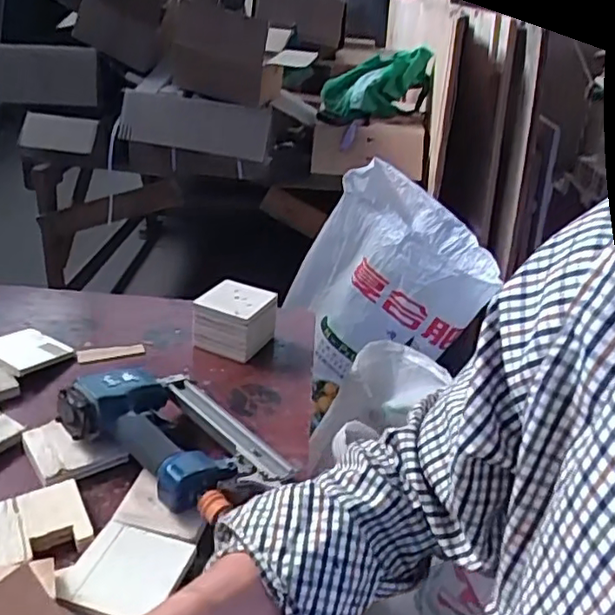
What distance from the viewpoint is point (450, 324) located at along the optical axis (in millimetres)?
1235

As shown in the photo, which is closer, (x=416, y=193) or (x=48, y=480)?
(x=48, y=480)

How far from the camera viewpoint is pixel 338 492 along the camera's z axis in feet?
1.32

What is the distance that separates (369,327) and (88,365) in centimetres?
64.1

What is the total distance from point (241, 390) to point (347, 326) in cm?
54.4

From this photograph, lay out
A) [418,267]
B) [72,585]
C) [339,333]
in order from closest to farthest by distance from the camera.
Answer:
[72,585]
[418,267]
[339,333]

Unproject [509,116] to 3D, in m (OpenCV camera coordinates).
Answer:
(0.468, -0.441, 1.428)

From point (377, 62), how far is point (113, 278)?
5.248 feet

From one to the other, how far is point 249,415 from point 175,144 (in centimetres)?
98.9

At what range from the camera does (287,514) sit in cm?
37.9

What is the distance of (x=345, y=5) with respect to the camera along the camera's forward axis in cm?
235.4

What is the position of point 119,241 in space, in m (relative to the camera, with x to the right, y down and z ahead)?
(-0.795, -0.281, 2.606)

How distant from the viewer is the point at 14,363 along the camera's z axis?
782mm

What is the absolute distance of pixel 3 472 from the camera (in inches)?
25.67

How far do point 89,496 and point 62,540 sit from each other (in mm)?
59

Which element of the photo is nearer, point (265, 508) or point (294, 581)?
point (294, 581)

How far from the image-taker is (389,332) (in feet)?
4.27

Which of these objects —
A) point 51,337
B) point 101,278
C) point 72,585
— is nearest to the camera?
point 72,585

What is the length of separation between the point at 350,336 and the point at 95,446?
0.75 metres

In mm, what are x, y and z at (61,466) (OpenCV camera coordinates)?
(-255, 165, 639)

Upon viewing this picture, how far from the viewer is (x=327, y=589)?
1.184ft

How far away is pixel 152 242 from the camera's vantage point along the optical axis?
2.81m

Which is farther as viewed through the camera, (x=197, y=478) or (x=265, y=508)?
(x=197, y=478)
